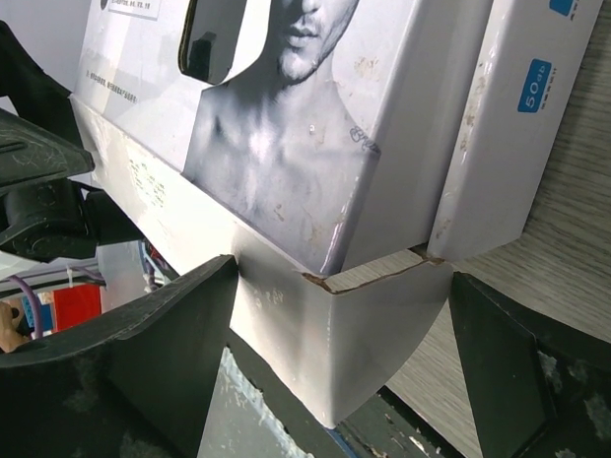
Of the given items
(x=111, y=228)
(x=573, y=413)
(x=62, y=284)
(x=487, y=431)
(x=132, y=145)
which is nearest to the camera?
(x=573, y=413)

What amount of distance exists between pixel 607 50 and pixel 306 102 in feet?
0.351

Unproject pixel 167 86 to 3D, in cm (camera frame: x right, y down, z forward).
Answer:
(-5.8, -6.0, 18.5)

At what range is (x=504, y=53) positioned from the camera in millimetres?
109

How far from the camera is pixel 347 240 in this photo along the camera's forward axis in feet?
0.366

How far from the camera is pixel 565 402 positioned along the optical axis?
6.7cm

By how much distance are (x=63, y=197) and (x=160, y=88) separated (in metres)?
0.322

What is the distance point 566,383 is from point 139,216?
22.0cm

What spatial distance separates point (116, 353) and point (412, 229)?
8.4 centimetres

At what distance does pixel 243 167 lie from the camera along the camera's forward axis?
14.1 cm

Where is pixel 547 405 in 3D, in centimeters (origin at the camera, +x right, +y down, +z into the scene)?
(4.4, 3.2, 7.4)

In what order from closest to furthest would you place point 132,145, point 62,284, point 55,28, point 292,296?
point 292,296, point 132,145, point 55,28, point 62,284

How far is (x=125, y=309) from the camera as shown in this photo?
109 millimetres

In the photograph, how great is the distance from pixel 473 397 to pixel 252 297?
78mm

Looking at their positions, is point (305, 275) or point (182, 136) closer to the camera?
point (305, 275)

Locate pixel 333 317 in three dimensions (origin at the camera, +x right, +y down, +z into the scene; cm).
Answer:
(0.8, 2.4, 11.5)

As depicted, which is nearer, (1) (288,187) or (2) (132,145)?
(1) (288,187)

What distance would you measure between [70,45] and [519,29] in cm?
72.2

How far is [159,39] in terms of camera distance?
0.193 m

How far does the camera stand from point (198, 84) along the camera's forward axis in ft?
0.541

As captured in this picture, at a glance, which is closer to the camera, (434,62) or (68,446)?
(68,446)

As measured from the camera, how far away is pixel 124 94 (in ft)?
0.727

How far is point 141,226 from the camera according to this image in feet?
0.794
